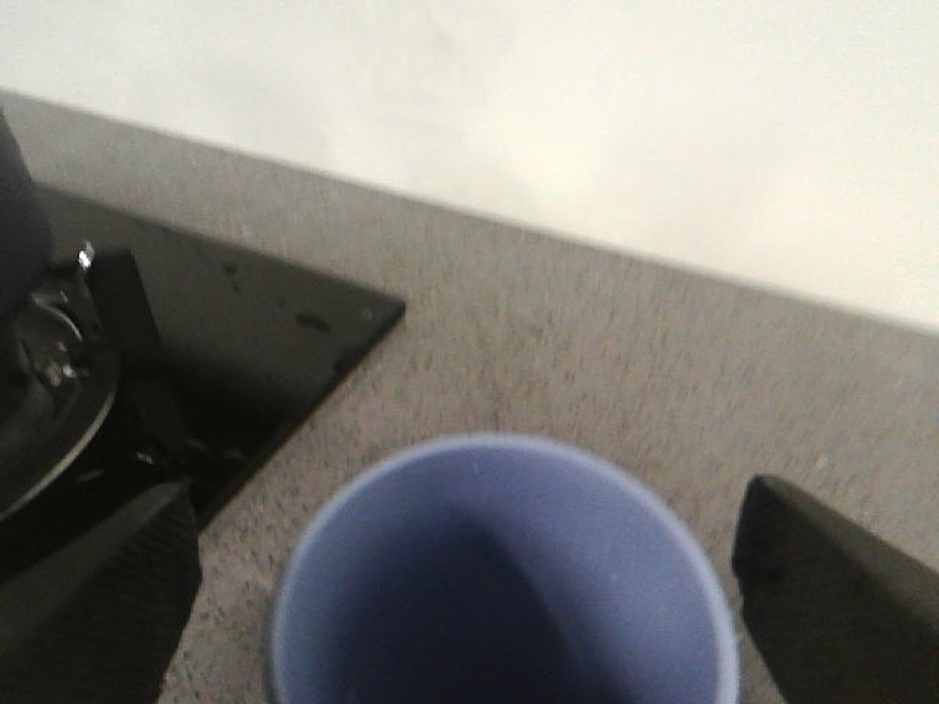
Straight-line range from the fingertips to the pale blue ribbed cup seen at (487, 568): 0.062 m.
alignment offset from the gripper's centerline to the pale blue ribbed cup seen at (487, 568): 0.003 m to the right / 0.043 m down.
